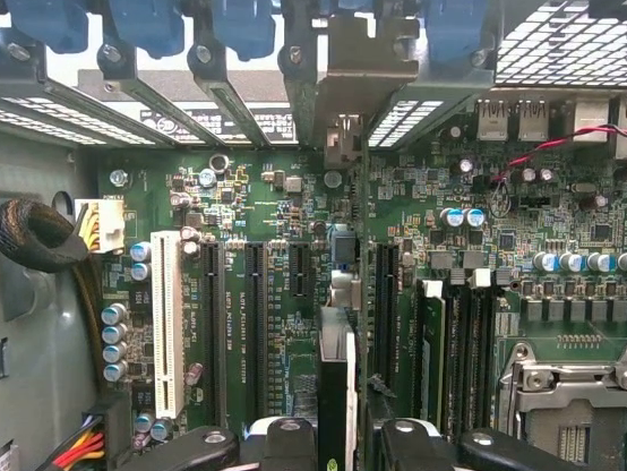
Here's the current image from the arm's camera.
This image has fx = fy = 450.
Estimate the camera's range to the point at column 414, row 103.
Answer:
12 centimetres
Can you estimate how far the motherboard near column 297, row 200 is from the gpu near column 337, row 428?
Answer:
12 centimetres
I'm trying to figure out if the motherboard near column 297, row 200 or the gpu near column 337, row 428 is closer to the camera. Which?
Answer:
the gpu
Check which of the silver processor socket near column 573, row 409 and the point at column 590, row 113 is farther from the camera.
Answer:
the silver processor socket near column 573, row 409
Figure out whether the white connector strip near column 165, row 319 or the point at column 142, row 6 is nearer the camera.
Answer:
the point at column 142, row 6
